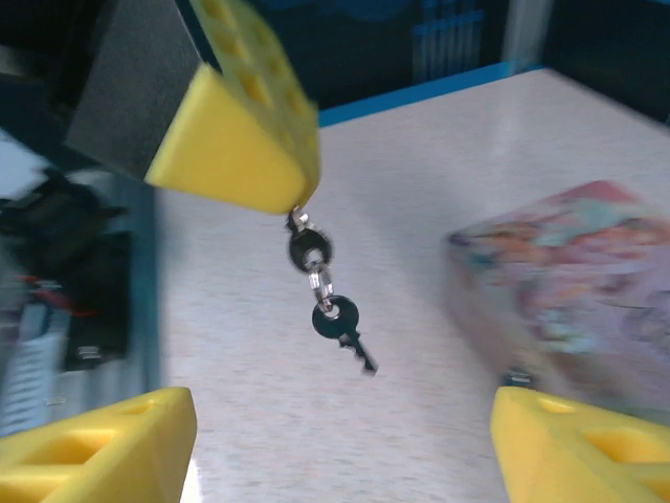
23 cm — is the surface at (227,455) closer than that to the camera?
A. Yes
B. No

B. No

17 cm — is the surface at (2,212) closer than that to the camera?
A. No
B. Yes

A. No

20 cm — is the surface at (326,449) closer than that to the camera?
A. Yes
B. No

B. No

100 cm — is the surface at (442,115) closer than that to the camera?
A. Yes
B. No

A. Yes

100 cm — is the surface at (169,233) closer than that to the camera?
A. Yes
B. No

A. Yes

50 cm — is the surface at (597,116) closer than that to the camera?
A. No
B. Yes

A. No

